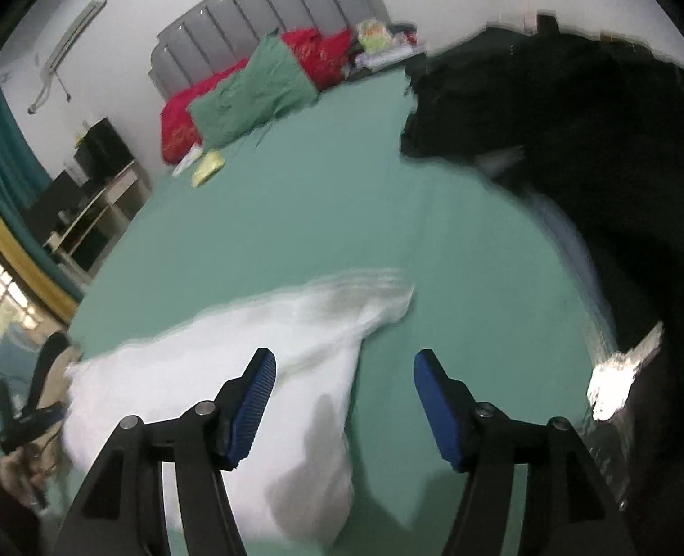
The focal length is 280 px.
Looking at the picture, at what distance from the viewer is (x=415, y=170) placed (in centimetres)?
31.7

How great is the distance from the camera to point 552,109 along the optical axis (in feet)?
0.498

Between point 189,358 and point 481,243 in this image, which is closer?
point 481,243

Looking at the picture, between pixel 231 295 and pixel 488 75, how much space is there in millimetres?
402

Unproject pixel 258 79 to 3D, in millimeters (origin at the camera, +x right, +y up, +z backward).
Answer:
(-307, 731, -799)

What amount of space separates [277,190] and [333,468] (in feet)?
1.315

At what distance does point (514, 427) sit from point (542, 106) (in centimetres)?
25.0

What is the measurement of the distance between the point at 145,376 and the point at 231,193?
15.51 inches

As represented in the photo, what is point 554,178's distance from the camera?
16.1cm

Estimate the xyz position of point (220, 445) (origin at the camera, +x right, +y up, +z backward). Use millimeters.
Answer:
(-34, -47, -62)

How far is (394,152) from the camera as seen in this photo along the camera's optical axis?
1.212ft

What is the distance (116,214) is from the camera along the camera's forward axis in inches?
54.83

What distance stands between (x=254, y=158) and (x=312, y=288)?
1.715 ft

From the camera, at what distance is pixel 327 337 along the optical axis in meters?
0.204

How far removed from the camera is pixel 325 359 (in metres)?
0.192

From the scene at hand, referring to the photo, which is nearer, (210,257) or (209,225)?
(210,257)

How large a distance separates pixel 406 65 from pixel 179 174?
1.072m

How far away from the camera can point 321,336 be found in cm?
20.7

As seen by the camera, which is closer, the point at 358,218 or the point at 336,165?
the point at 358,218

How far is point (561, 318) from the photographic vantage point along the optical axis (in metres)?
0.144

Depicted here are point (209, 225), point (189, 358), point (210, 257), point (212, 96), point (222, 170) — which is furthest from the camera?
point (212, 96)

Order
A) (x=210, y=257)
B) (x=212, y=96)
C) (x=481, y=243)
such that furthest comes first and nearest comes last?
(x=212, y=96)
(x=210, y=257)
(x=481, y=243)

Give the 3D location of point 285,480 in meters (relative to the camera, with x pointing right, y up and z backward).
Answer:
(-0.036, -0.130, -0.141)
